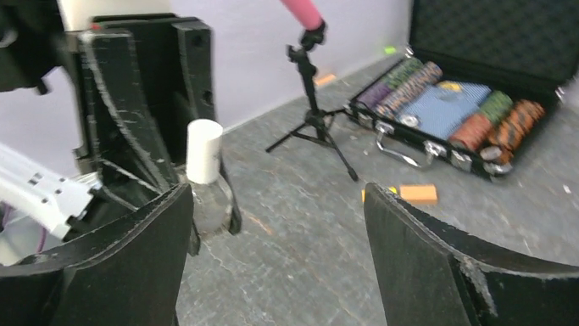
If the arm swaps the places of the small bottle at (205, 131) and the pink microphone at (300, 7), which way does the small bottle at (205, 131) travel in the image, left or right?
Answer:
right
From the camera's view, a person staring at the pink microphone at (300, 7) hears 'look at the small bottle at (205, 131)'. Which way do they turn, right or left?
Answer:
left
